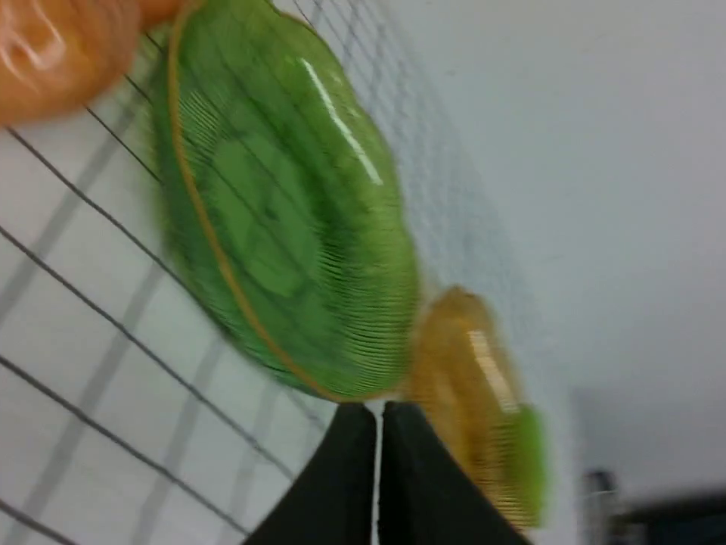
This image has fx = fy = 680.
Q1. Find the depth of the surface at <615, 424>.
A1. 1.183 m

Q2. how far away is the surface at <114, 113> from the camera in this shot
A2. 0.301 m

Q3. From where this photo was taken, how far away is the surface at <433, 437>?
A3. 0.097 m

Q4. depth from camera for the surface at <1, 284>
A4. 0.226 m

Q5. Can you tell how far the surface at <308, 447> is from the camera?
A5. 0.386 m

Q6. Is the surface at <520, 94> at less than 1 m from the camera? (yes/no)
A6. yes

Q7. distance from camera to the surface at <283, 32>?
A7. 0.422 m

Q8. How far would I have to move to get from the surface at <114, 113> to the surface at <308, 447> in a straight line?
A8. 0.204 m

